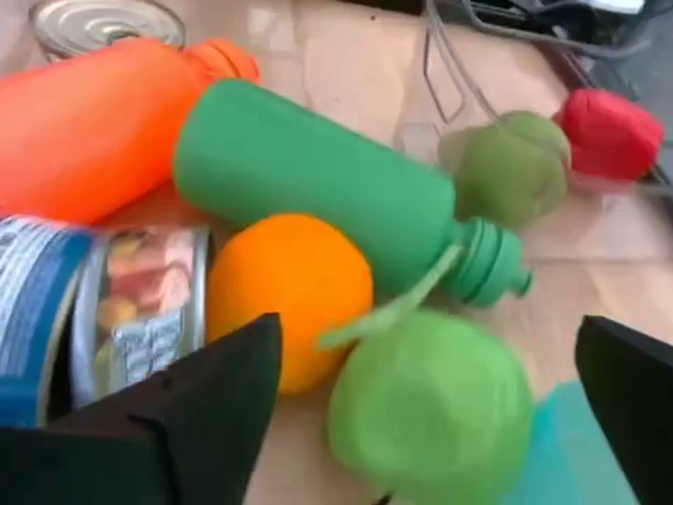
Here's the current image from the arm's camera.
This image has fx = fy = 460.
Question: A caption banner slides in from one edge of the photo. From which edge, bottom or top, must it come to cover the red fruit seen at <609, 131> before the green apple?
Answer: top

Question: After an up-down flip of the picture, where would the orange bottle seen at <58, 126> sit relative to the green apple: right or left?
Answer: left

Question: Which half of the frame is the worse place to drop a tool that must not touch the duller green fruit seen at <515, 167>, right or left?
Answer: right

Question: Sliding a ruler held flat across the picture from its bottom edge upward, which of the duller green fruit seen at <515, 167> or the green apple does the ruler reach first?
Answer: the green apple

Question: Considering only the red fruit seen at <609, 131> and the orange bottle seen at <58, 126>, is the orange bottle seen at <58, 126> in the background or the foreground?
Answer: the foreground

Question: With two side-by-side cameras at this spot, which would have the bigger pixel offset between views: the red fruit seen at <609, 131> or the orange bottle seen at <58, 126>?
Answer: the orange bottle

